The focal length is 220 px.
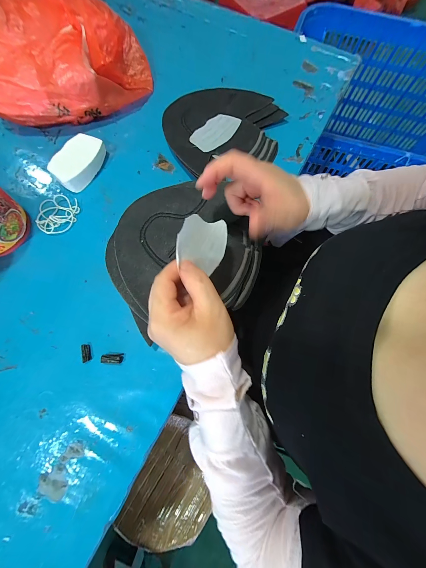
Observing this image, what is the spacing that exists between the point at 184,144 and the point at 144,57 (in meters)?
0.236

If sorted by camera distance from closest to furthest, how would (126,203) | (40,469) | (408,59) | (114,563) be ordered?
(40,469) → (126,203) → (408,59) → (114,563)

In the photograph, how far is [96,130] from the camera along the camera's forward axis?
40.9cm

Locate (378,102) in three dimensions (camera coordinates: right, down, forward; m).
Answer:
(0.586, -0.643, 0.783)

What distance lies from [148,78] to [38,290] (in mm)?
444

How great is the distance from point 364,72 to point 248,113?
2.199 ft

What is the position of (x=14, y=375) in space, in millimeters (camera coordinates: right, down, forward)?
(-269, 124, 299)

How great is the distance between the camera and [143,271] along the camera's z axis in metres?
0.287

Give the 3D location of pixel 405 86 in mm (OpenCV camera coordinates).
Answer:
(633, -650, 726)

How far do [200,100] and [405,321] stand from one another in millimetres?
467

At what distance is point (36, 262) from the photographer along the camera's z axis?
339 millimetres

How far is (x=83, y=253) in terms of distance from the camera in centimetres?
34.6

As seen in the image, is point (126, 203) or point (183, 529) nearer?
point (126, 203)

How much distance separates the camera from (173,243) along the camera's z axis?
297mm

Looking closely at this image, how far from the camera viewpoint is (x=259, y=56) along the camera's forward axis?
0.477 meters

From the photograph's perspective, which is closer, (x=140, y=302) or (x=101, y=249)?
(x=140, y=302)

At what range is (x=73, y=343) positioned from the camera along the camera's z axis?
310 mm

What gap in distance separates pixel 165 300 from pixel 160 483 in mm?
657

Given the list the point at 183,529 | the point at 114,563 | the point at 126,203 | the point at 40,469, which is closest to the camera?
the point at 40,469

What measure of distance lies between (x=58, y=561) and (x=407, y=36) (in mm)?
1324

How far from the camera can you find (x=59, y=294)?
12.91 inches

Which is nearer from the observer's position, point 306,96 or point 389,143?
point 306,96

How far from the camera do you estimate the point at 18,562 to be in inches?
9.77
